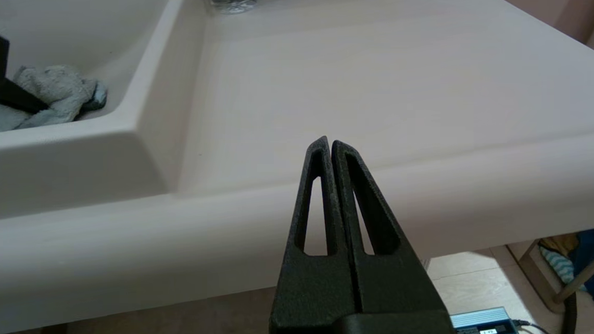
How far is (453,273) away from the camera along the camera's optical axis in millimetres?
990

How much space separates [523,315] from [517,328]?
49 millimetres

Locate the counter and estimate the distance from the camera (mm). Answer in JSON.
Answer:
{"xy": [390, 71], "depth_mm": 302}

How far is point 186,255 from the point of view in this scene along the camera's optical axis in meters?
0.198

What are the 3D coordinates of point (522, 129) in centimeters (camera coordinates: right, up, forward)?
(16.2, 2.7, 23.2)

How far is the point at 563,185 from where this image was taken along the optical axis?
0.206m

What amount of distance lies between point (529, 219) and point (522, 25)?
0.232m

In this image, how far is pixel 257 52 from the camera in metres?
0.349

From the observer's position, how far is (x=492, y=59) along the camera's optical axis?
0.300 metres

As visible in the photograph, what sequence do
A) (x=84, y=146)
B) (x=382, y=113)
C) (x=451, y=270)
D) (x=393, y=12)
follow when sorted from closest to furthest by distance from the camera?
(x=84, y=146) → (x=382, y=113) → (x=393, y=12) → (x=451, y=270)

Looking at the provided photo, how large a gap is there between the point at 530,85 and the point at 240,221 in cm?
25.7

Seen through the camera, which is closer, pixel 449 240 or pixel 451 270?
pixel 449 240

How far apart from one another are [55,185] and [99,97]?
0.204 metres

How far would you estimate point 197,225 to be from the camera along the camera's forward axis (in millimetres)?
198

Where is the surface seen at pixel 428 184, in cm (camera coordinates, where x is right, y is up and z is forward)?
(8.1, -1.1, 20.2)

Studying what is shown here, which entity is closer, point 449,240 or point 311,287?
point 311,287

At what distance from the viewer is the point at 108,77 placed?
42.0cm

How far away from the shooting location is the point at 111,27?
43.0cm
